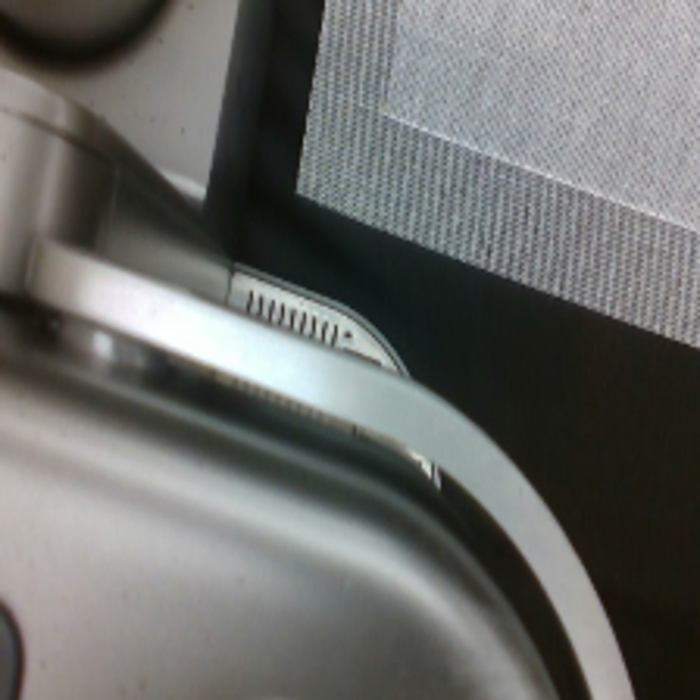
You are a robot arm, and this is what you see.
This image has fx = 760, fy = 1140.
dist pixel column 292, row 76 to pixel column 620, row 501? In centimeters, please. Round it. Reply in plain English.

The vector from pixel column 292, row 76 to pixel column 620, row 501 has a length of 24 cm.

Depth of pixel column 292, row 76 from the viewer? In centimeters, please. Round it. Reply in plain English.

Pixel column 292, row 76 sits 42 cm from the camera.

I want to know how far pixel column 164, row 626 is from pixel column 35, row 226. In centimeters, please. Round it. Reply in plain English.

The direct distance between pixel column 164, row 626 and pixel column 35, row 226 works out to 7 cm.

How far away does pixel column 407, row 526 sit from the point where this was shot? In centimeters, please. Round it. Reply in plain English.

By my estimate, pixel column 407, row 526 is 12 cm from the camera.

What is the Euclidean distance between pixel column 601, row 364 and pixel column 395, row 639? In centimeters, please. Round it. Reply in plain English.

In the real scene, pixel column 601, row 364 and pixel column 395, row 639 are separated by 34 cm, point to point.

